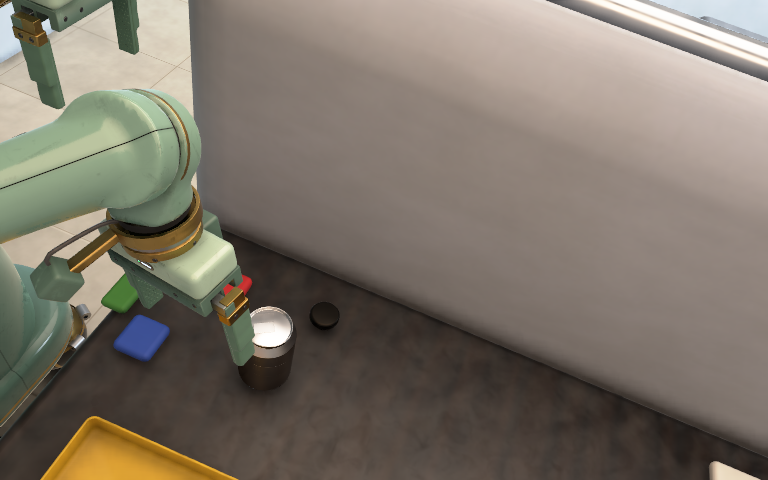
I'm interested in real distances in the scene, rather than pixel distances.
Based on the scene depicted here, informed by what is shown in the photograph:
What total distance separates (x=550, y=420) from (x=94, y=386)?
59.7 centimetres

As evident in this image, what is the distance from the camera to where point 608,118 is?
60.4 cm

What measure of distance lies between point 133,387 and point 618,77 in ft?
2.18

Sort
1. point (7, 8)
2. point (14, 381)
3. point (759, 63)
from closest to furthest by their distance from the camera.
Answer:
point (759, 63) → point (14, 381) → point (7, 8)

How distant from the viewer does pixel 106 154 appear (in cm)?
37.4

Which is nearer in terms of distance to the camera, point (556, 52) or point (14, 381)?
point (556, 52)

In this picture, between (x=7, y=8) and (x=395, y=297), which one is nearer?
(x=395, y=297)

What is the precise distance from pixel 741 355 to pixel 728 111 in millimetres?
332

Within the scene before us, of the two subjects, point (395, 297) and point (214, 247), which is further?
point (395, 297)

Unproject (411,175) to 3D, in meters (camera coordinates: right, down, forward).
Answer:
(0.034, -0.080, 0.726)

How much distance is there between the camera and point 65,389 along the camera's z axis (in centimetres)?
70.4

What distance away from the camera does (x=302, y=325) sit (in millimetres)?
829

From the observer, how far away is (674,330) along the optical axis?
0.75 m

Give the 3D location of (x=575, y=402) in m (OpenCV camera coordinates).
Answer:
(0.275, 0.233, 0.838)

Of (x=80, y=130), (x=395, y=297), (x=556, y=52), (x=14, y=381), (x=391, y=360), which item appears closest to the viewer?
(x=80, y=130)

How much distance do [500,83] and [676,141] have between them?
0.19 metres

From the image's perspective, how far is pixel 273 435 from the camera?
71.9 centimetres

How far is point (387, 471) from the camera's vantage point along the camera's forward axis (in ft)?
2.36

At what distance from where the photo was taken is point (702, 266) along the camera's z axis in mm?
672

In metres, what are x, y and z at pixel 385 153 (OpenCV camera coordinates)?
(0.002, -0.106, 0.717)

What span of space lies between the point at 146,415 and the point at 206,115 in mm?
391

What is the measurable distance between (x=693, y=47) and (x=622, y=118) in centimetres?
16.8

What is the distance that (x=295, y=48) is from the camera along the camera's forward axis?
2.160ft
